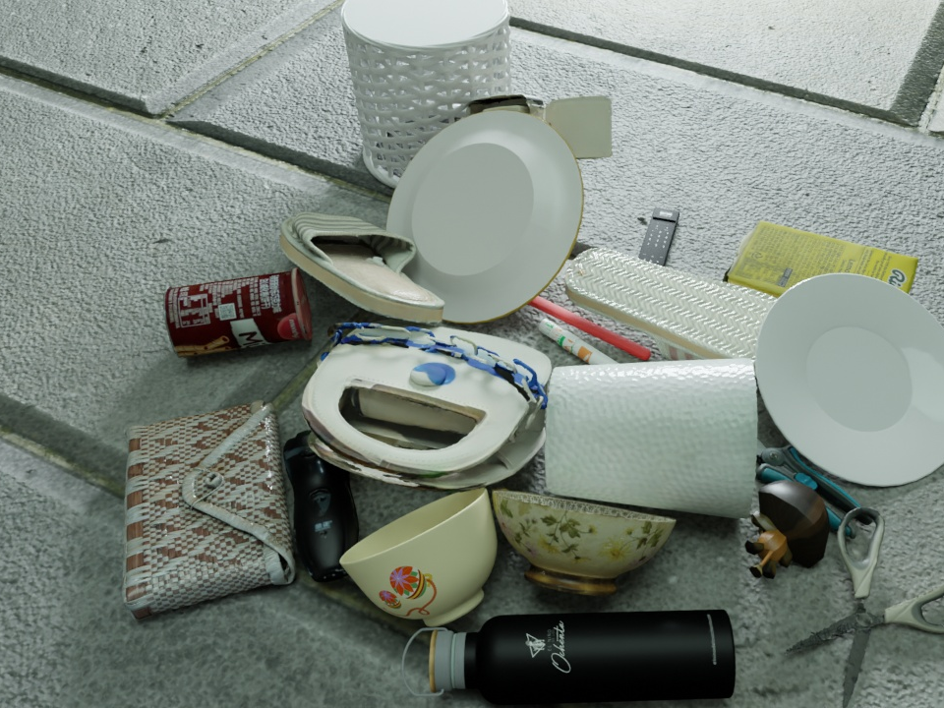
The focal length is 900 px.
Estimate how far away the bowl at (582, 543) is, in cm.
68.7
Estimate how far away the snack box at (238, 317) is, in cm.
86.7
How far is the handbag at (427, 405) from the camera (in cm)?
73.8
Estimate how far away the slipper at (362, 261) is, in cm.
88.2
